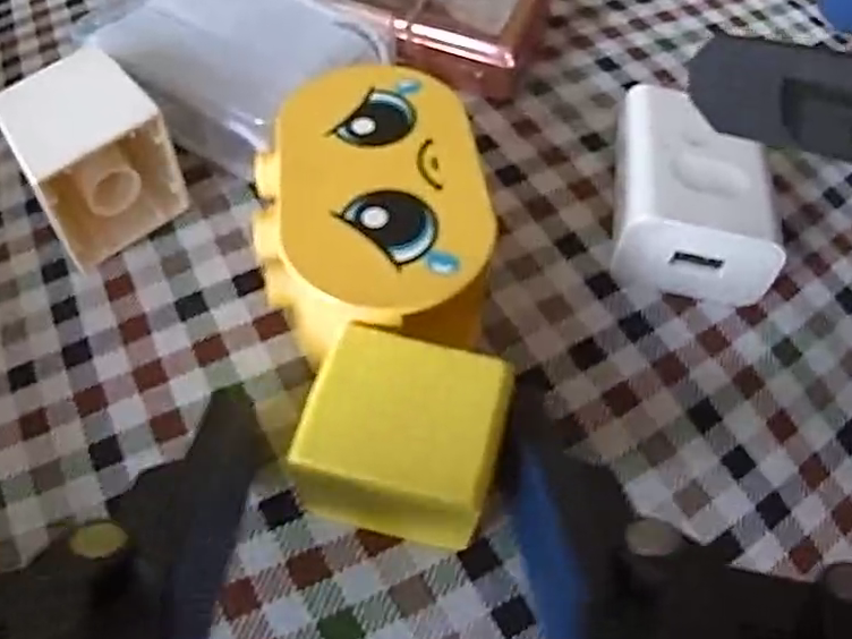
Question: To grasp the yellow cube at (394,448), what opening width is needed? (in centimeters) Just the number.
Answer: 2.9

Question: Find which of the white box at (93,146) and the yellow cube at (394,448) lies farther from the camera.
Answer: white box

